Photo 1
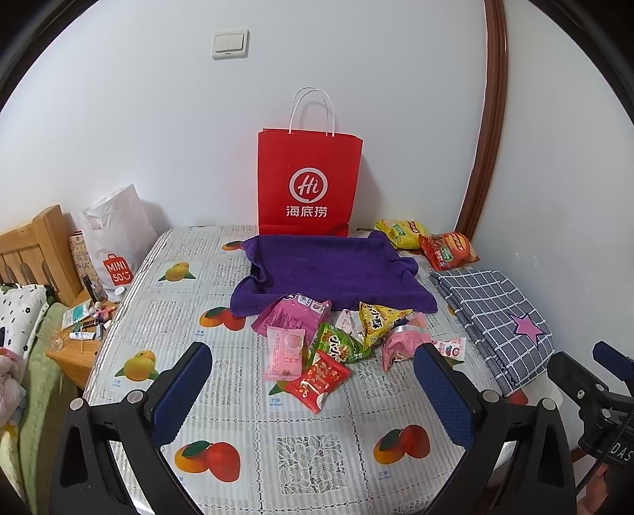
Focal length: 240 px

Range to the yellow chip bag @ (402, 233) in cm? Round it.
62
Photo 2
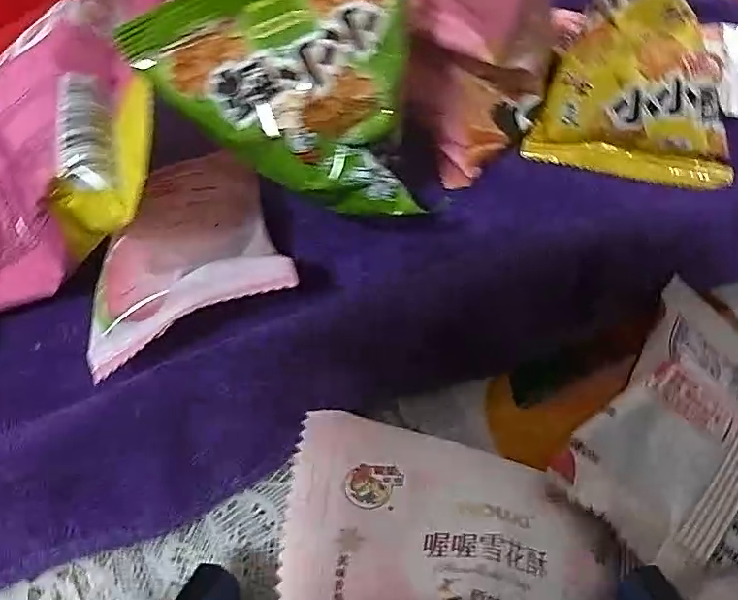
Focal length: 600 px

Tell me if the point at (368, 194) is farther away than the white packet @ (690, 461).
Yes
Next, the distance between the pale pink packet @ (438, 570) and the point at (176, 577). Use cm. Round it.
6
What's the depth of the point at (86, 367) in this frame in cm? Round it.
15
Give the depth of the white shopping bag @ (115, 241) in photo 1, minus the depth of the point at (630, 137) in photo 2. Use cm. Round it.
29
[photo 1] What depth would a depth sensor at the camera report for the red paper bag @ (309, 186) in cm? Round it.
52
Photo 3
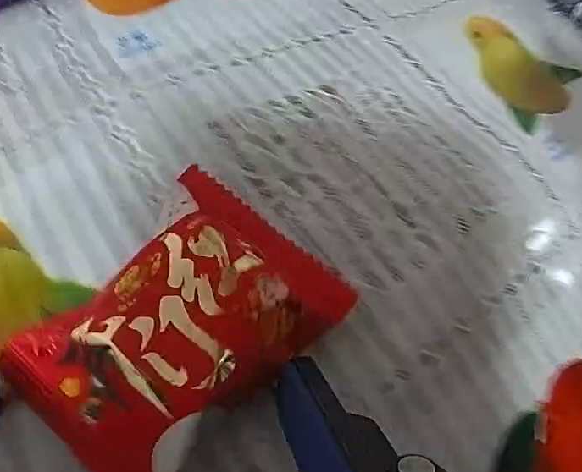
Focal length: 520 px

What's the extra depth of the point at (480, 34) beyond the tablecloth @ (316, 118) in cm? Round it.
6
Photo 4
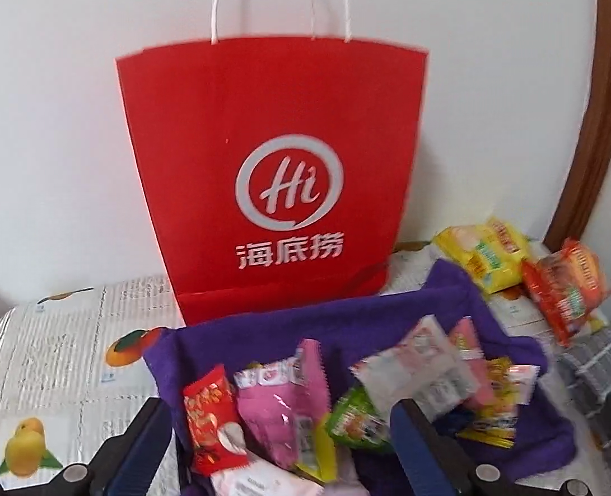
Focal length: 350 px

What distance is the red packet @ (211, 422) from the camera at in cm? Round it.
20
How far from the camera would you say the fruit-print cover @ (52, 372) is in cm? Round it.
28
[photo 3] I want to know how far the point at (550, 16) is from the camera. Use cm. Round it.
26
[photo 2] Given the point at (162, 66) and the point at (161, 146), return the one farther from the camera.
point at (161, 146)
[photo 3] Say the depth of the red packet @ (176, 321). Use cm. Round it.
11
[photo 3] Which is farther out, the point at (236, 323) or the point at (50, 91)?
point at (50, 91)
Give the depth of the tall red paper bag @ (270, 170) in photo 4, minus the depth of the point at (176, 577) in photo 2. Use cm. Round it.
14
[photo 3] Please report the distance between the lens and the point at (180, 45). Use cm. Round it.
18
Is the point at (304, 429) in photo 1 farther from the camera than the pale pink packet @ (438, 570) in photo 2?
Yes
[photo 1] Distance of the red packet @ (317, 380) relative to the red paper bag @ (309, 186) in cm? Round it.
40
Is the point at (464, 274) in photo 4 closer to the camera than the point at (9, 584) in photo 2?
No
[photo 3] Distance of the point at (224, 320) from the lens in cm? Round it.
11
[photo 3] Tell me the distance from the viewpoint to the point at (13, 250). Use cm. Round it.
13
